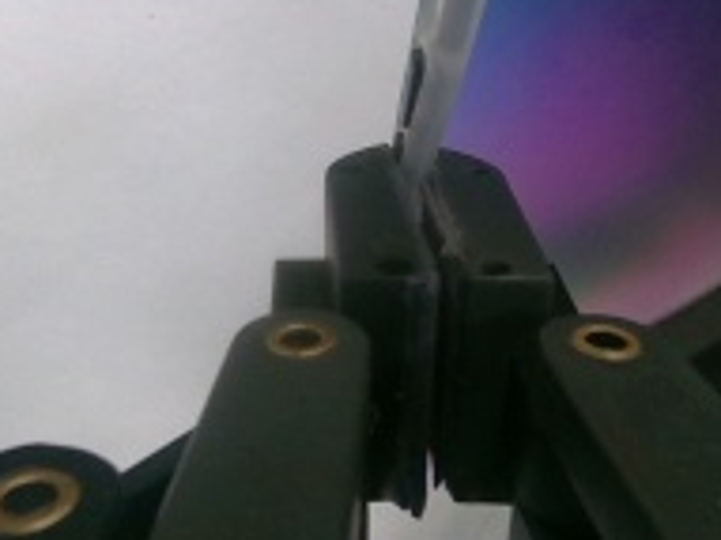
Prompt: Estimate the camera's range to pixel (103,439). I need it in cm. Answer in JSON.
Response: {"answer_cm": 24.4}

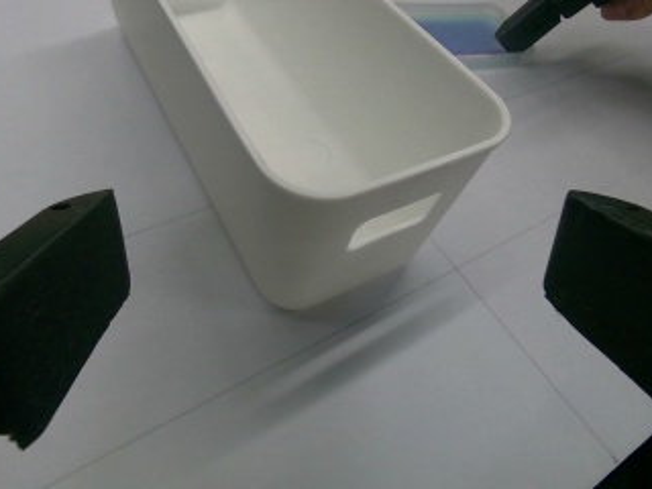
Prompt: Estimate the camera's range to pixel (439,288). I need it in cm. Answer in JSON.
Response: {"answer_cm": 23.0}

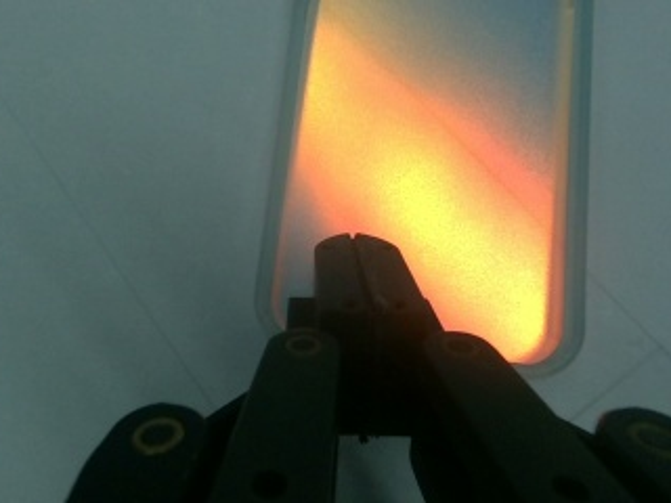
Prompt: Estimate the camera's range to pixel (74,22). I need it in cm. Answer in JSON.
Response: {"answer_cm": 13.7}

